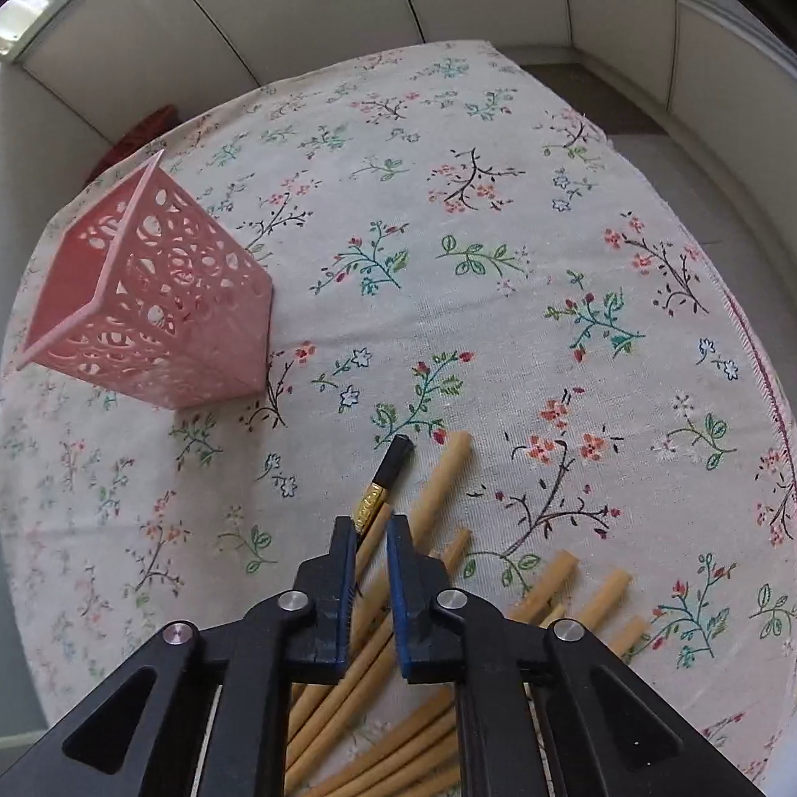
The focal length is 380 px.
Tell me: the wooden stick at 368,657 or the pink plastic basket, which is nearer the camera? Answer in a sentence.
The pink plastic basket is nearer.
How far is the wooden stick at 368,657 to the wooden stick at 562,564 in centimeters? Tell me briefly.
Looks like 8.0 cm.
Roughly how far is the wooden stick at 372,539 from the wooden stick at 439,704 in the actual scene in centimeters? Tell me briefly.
Best guess: 7.1 cm.
